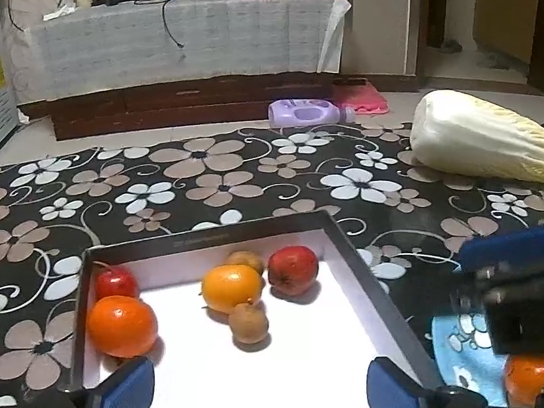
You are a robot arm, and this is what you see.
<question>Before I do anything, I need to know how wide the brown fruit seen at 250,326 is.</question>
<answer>2.3 cm</answer>
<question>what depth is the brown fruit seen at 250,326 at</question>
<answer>27.2 cm</answer>
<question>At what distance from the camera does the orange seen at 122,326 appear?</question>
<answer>25.4 cm</answer>
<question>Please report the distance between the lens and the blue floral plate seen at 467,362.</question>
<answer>25.4 cm</answer>
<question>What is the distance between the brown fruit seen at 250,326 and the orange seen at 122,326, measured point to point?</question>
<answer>7.4 cm</answer>
